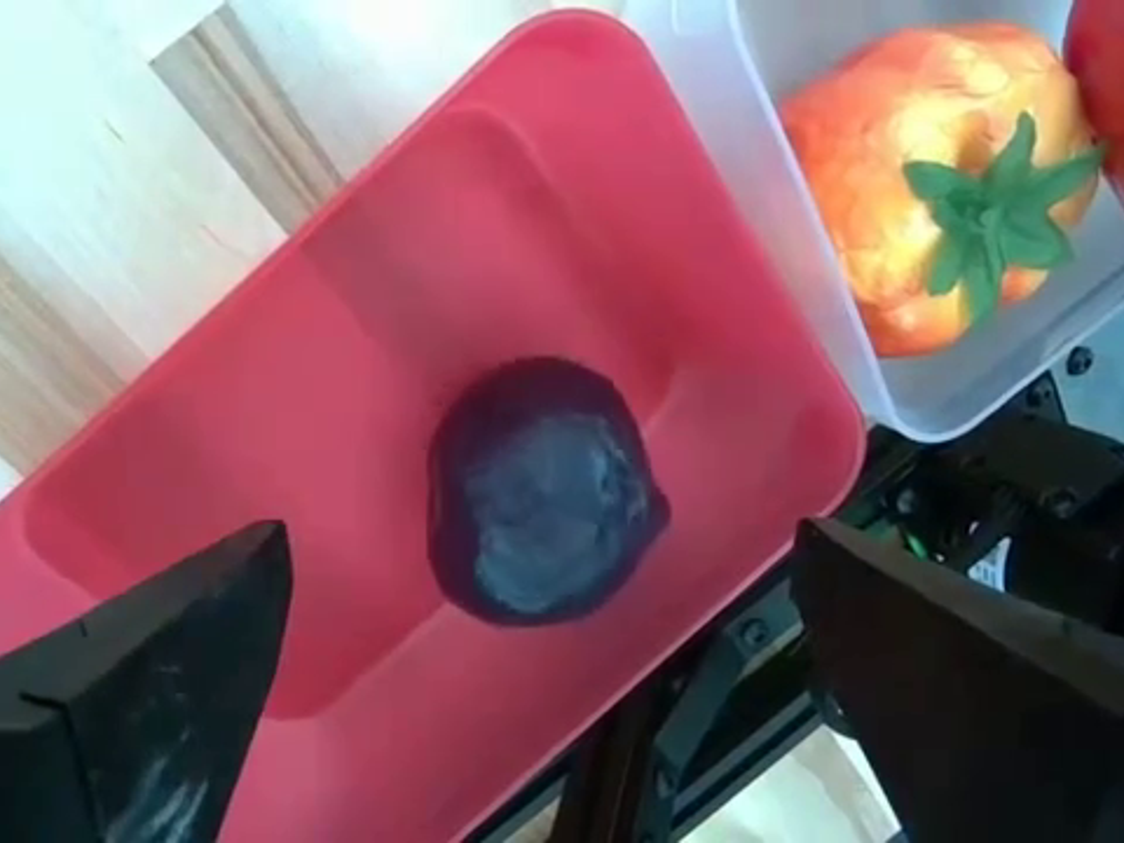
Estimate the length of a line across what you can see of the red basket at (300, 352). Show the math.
Actual size ~ 13.5 cm
Edges: (195, 325), (572, 739)
Apparent size = sqrt((572 - 195)**2 + (739 - 325)**2) = 560 px
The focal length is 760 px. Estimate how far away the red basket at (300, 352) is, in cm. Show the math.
Distance from the camera = focal length * actual size / apparent size = 760 * 13.5 / 560 = 18.3 cm
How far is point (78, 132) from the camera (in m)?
0.169
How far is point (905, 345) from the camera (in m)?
0.182
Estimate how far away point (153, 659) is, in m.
0.069
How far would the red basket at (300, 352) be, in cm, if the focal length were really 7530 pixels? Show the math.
Distance from the camera = focal length * actual size / apparent size = 7530 * 13.5 / 560 = 181.5 cm
